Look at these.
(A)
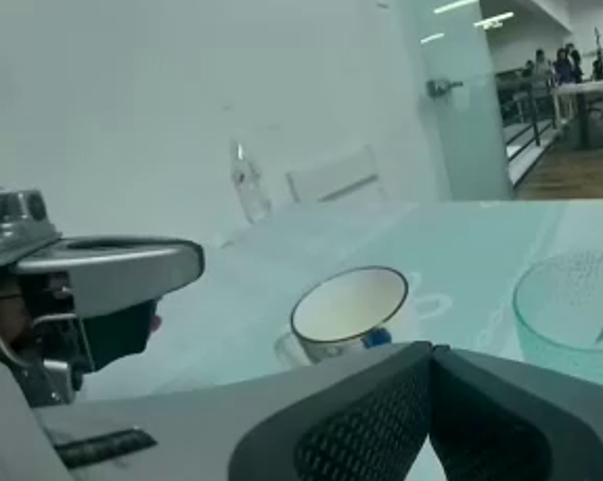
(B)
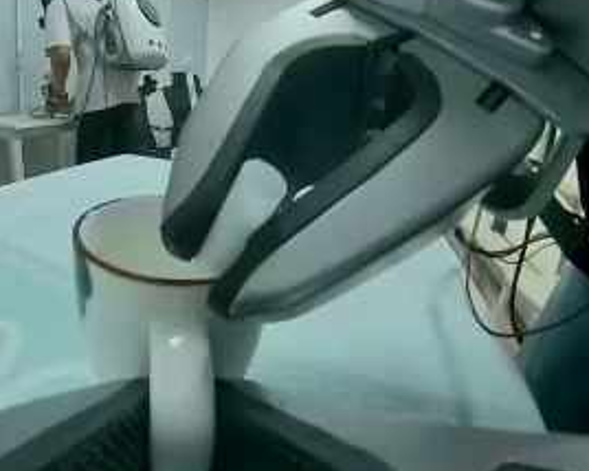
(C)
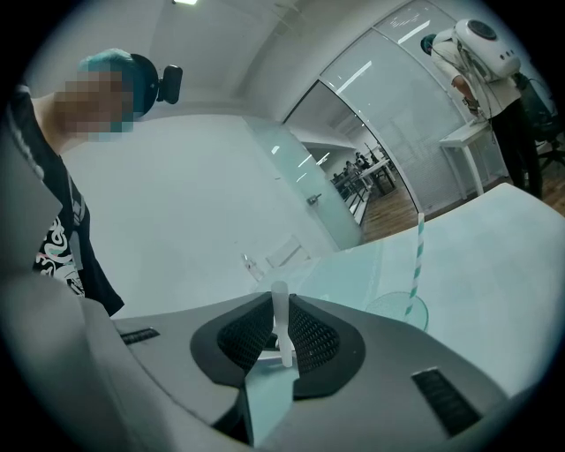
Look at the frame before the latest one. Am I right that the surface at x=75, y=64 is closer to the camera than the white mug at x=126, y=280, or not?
no
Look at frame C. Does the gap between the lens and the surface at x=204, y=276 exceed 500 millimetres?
yes
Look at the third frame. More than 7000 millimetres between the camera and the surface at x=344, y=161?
no
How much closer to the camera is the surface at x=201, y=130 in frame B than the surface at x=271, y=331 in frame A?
276 millimetres
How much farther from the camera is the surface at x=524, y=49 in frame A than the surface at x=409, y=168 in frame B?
2396 millimetres
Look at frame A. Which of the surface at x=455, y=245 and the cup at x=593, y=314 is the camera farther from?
the surface at x=455, y=245
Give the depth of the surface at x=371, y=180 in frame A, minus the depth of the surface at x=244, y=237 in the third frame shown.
193 millimetres
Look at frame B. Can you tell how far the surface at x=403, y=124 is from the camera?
109 millimetres
